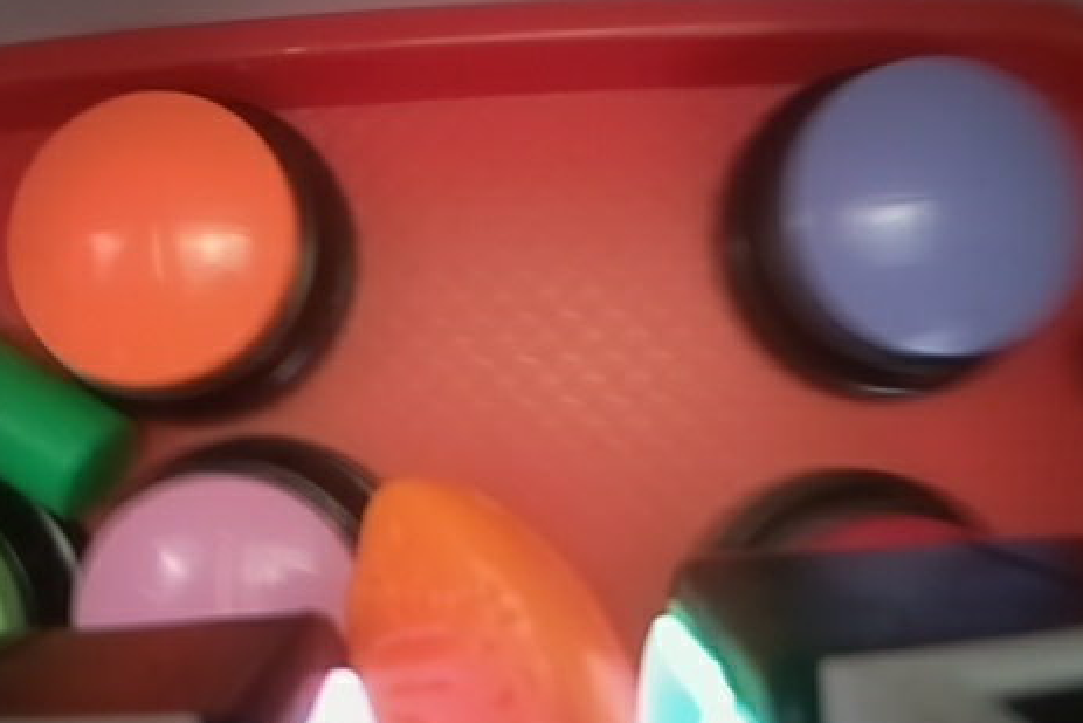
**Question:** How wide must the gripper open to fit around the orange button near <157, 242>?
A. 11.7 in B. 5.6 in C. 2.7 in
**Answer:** C. 2.7 in

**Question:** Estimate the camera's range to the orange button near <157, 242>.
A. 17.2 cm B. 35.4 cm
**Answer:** A. 17.2 cm

